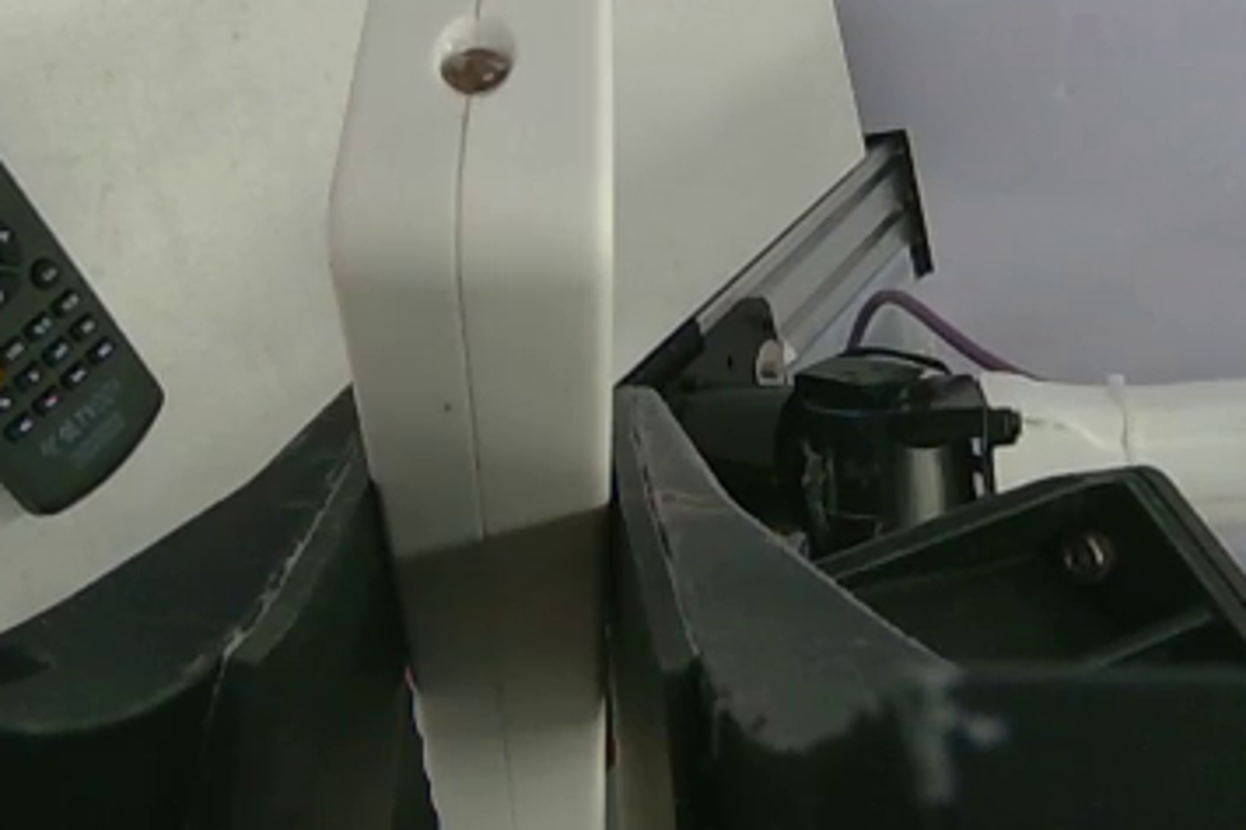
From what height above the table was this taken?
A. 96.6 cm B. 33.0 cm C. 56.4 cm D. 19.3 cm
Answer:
B
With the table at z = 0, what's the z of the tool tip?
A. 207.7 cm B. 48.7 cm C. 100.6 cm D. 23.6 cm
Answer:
D
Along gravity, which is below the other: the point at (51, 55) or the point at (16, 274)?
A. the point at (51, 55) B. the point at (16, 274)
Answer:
A
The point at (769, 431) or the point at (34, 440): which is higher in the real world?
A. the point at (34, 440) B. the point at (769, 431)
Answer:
B
